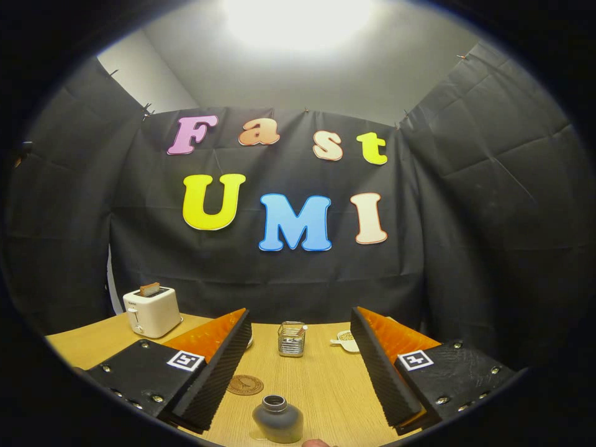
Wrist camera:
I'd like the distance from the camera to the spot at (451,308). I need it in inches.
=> 21.1 inches
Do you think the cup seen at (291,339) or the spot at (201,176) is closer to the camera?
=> the cup seen at (291,339)
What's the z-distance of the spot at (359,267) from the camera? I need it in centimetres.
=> 80.6 centimetres
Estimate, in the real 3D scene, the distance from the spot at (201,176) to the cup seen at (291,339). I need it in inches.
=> 34.7 inches
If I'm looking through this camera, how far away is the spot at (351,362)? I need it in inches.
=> 15.3 inches
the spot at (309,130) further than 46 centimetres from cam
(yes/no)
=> yes
